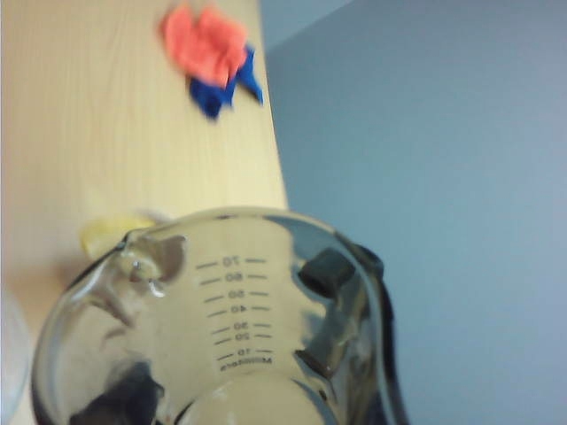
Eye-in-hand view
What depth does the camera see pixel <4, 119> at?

~36.2 cm.

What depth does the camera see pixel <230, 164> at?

~64.9 cm.

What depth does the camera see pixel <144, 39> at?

~56.3 cm.

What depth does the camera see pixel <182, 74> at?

~61.6 cm.

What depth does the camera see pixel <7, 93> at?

~37.2 cm.

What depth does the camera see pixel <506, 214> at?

~106.8 cm.

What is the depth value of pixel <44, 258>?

~35.5 cm.

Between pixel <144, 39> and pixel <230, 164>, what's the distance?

~21.3 cm.

